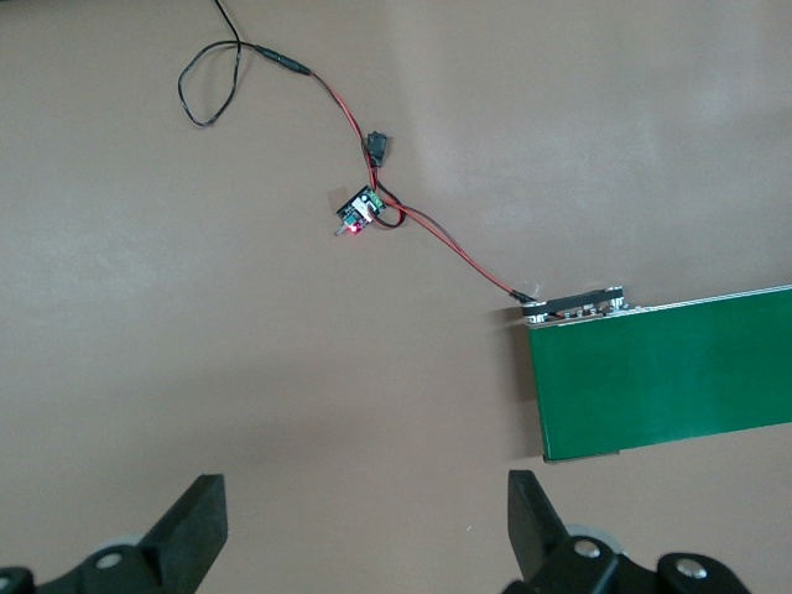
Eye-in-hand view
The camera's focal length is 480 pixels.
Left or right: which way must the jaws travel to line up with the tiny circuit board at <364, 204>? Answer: Left.
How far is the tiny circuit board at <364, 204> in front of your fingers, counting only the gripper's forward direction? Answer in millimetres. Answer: ~410 millimetres.
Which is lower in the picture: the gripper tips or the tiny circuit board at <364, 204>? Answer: The gripper tips.
